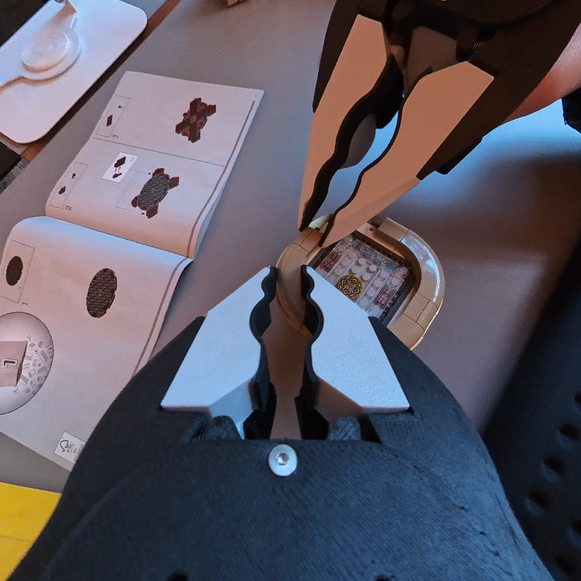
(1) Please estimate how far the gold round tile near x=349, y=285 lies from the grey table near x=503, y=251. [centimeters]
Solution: 14.2 centimeters
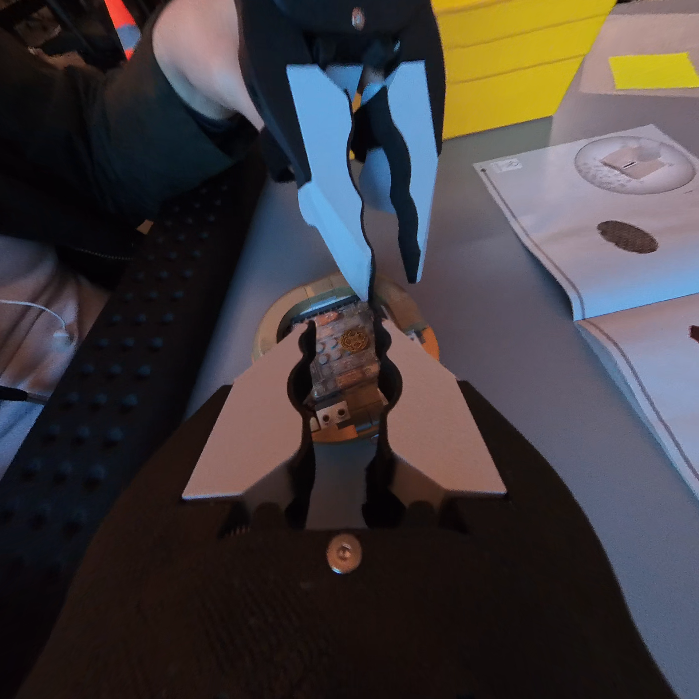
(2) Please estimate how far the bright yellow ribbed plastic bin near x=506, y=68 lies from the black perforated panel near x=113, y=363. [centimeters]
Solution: 40.9 centimeters
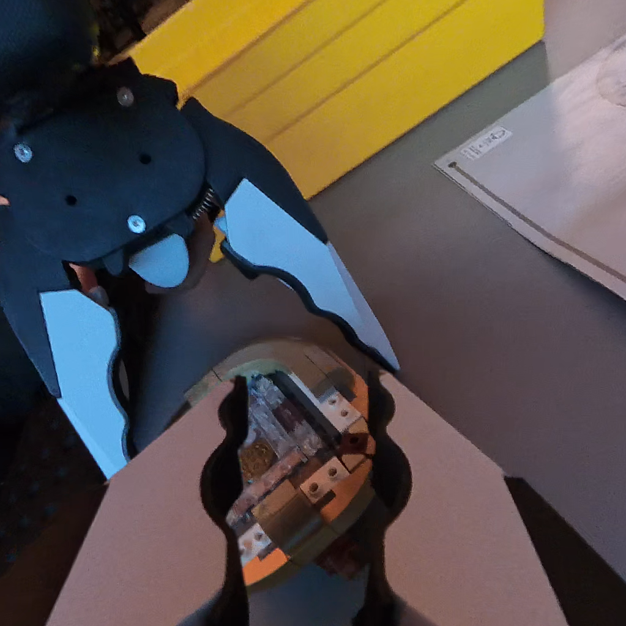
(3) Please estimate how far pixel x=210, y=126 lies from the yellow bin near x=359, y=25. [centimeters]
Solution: 16.3 centimeters
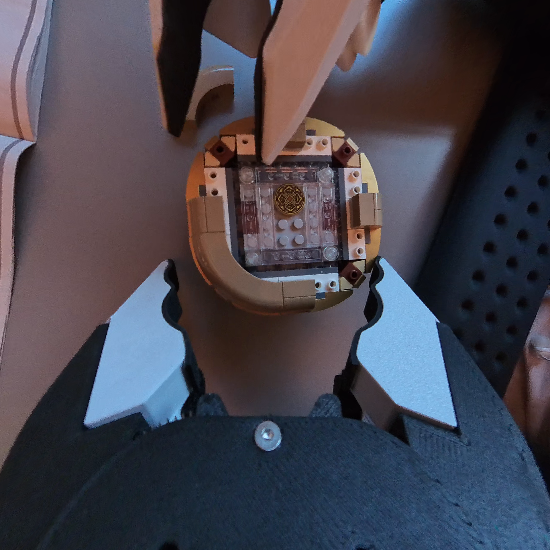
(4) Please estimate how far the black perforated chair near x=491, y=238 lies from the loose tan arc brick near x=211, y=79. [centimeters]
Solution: 21.3 centimeters
